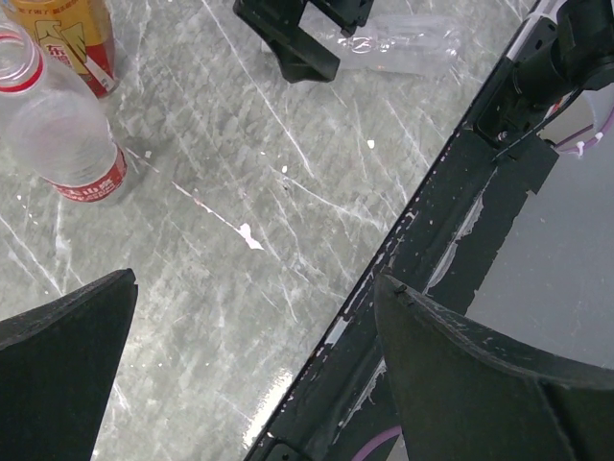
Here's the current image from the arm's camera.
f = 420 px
<question>Could you estimate how far point 406,18 is from the camera (mm)?</question>
<answer>About 521 millimetres</answer>
<question>Could you estimate how far point 187,419 is from the camera (mm)?</question>
<answer>About 382 millimetres</answer>
<question>Could you estimate how far point 21,224 is from the camera (mm)?</question>
<answer>About 368 millimetres</answer>
<question>Could you estimate how far point 237,344 is from the camera (mm)?</question>
<answer>About 405 millimetres</answer>
<question>Could you estimate how far point 607,327 is from the camera (mm)?</question>
<answer>About 523 millimetres</answer>
<question>Could you estimate how far point 502,155 is from the camera (mm)?</question>
<answer>About 514 millimetres</answer>
<question>Estimate how far from the lens point 395,441 is. Measure in mm.</question>
<answer>About 425 millimetres</answer>
